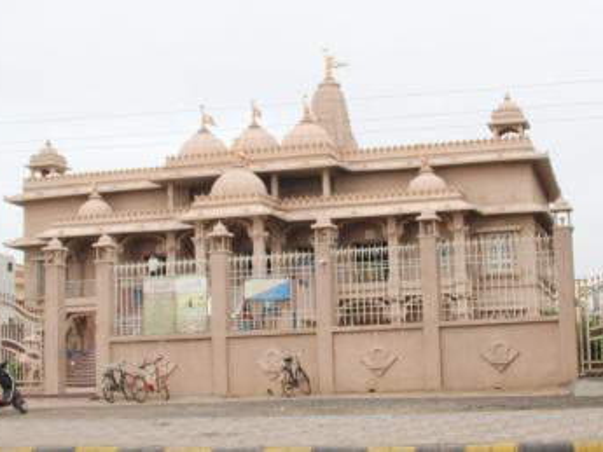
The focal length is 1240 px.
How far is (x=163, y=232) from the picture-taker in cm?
3936

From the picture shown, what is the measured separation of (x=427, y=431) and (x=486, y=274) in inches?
351

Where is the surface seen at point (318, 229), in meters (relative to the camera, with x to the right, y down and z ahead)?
(0.31, 0.06, 22.54)

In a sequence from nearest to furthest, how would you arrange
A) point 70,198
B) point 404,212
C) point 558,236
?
point 558,236 < point 404,212 < point 70,198

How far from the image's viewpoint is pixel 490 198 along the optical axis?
128 ft

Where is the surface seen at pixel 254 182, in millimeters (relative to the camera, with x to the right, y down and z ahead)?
(-1418, -1312, 37111)

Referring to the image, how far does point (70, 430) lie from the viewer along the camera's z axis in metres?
15.4

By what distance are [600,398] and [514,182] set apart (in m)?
20.2

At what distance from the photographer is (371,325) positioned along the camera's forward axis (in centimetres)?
2224

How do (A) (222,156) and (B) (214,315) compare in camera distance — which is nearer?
(B) (214,315)

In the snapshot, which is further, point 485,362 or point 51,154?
point 51,154

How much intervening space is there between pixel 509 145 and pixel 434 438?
27136 mm

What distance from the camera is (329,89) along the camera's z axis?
4472 cm

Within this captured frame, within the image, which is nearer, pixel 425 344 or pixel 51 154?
pixel 425 344

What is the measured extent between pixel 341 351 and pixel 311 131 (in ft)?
61.6

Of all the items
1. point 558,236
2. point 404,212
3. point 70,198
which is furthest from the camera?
point 70,198

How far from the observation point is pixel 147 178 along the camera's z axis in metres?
42.0

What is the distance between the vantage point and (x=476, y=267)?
22.1 m

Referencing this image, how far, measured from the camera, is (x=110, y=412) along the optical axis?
791 inches

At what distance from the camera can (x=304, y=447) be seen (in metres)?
12.0

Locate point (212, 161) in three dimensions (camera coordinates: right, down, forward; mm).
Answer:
(-2941, -2135, 40708)

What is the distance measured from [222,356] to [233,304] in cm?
103

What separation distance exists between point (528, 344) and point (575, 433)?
29.8 feet
